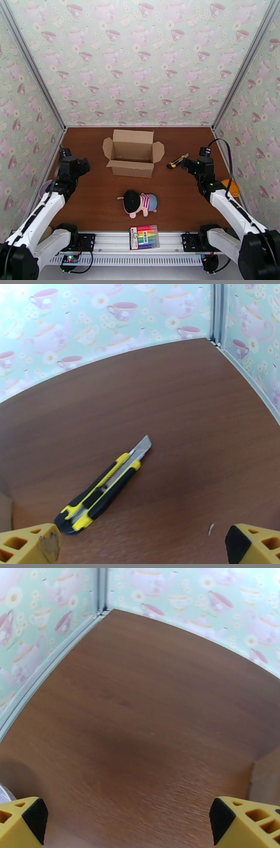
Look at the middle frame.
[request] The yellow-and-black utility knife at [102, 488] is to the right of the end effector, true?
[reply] no
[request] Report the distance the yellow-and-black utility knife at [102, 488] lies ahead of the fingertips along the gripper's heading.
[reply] about 12.5 centimetres
